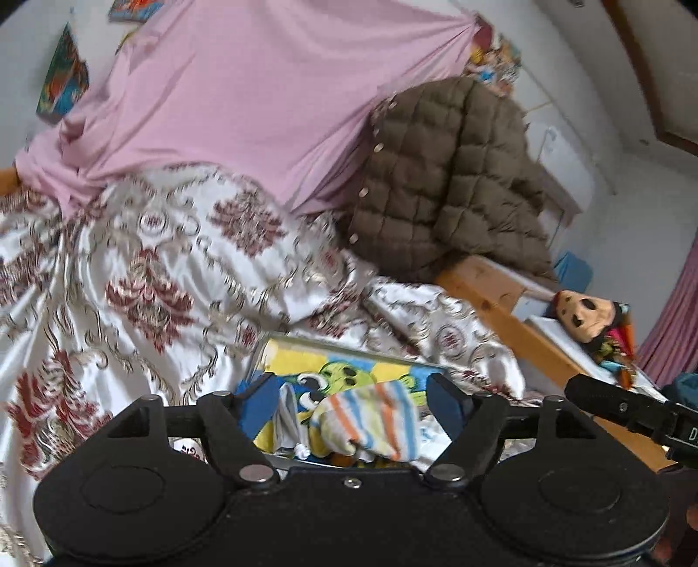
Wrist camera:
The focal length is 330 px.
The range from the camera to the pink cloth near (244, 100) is 807 millimeters.
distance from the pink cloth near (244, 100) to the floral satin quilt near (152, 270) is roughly 652 millimeters
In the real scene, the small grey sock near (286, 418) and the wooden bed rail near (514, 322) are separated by 527 millimeters, point to point.
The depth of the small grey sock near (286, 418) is 380 millimeters.
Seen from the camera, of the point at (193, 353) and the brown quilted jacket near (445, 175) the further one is the brown quilted jacket near (445, 175).
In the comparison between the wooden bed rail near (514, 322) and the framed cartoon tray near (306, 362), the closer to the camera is the framed cartoon tray.
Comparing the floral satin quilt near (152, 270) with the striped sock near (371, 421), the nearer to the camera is the striped sock.
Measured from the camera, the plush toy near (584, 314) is 645 millimeters away.
